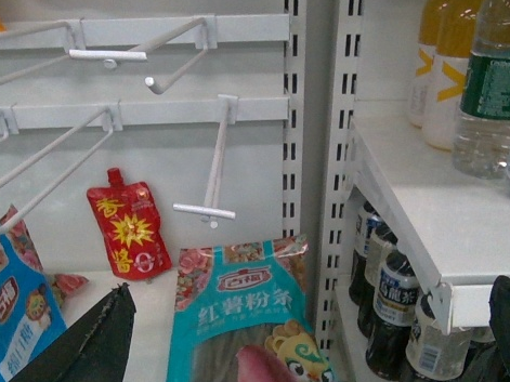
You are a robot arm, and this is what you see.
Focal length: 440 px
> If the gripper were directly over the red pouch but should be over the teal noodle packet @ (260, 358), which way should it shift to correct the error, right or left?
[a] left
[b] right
[b] right
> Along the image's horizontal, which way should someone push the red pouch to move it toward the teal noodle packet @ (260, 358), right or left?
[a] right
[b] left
[a] right
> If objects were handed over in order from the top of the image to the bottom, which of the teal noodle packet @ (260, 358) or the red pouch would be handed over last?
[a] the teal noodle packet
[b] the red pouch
[a] the teal noodle packet
